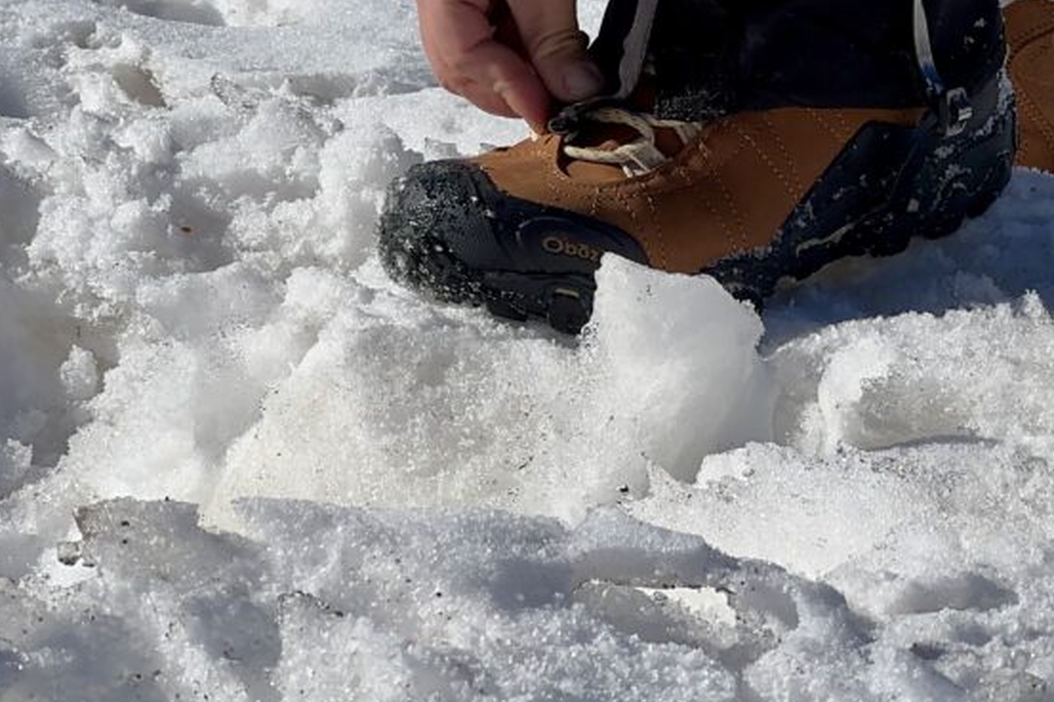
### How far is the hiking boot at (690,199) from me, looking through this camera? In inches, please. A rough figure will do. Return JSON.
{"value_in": 54}

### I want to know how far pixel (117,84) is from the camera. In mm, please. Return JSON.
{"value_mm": 1586}

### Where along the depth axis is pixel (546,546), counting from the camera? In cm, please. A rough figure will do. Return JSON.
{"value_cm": 109}

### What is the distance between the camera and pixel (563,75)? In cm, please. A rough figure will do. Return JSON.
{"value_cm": 133}

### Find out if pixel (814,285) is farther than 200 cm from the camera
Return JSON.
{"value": false}

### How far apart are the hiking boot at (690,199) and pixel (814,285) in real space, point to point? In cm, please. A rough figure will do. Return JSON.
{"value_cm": 8}

